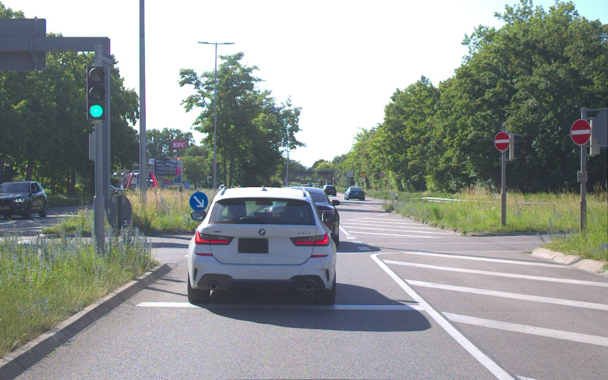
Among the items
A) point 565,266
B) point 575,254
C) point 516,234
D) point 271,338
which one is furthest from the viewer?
point 516,234

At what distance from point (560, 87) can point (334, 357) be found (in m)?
67.7

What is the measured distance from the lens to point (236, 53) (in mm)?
75496

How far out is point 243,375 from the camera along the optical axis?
340 inches

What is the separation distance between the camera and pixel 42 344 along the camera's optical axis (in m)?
9.37

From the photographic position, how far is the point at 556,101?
75.6 metres

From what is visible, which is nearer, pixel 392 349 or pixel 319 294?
pixel 392 349

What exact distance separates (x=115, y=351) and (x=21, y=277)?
11.9 feet

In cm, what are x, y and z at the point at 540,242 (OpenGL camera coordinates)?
(651, -152, -2970)

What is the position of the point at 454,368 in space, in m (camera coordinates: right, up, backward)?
(1.27, -1.50, -8.99)

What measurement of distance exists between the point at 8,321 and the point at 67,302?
2387mm

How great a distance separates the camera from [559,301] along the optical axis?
14428 millimetres

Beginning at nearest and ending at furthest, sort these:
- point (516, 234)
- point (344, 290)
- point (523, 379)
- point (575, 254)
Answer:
point (523, 379)
point (344, 290)
point (575, 254)
point (516, 234)

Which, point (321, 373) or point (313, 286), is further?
point (313, 286)

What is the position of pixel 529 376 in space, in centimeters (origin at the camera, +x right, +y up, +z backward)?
(183, -152, -871)

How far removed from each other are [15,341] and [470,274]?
1080 cm

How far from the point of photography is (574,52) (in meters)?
75.9

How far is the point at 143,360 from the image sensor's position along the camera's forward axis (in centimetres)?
920

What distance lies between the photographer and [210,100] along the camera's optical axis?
3027 inches

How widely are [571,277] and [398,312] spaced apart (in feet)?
21.9

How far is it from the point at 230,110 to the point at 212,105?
49.9 inches

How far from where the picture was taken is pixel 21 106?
247ft

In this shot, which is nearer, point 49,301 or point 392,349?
point 392,349
